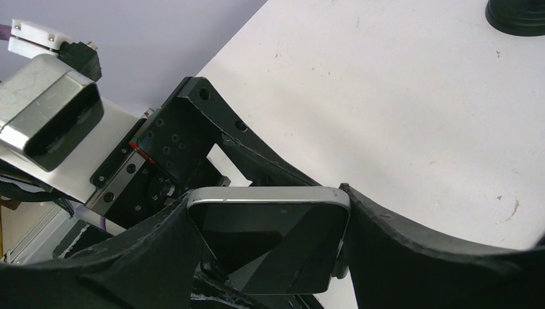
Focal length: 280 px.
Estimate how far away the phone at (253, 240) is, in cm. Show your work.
Actual span ≈ 6.3 cm
Edge pixels: (204, 240), (342, 240)
Span in the image = 342 − 204 = 138 px
Distance from the camera = focal length × actual span / span in the image = 280 × 6.3 / 138 = 12.8 cm
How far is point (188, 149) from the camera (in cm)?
18.5
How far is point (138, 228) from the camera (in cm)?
9.0
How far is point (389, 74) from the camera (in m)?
0.437
